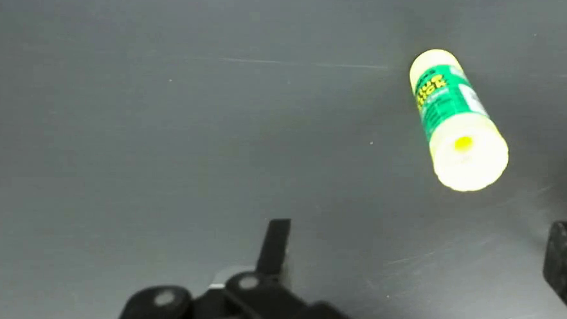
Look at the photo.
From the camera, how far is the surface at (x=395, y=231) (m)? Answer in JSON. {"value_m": 0.356}
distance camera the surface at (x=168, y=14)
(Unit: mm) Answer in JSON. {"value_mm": 301}
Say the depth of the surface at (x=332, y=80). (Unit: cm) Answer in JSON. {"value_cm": 30.5}
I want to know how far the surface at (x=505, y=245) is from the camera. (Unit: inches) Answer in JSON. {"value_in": 13.7}
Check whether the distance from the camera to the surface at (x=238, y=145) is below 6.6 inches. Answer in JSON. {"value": false}
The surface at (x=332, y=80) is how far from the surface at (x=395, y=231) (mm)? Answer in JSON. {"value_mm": 130}
